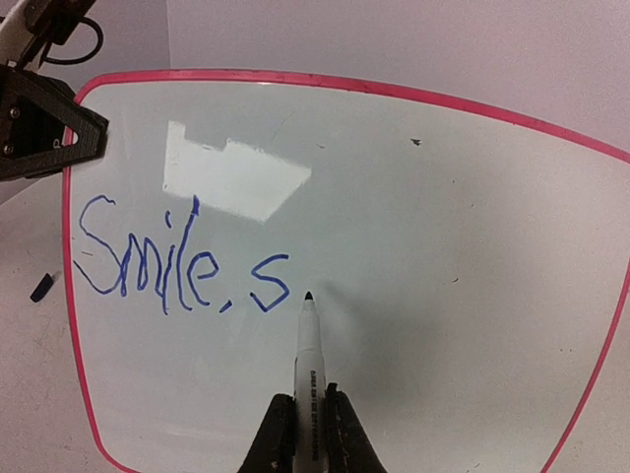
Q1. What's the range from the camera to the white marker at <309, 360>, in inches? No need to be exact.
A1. ~4 inches.

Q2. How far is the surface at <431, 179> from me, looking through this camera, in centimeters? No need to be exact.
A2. ~15 centimeters.

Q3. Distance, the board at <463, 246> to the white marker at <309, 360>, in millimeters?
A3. ~92 millimeters.

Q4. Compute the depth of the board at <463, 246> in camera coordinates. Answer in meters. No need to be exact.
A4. ~0.15 meters.

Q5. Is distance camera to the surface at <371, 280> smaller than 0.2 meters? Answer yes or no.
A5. Yes.

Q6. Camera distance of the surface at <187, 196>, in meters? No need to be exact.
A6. ~0.16 meters.

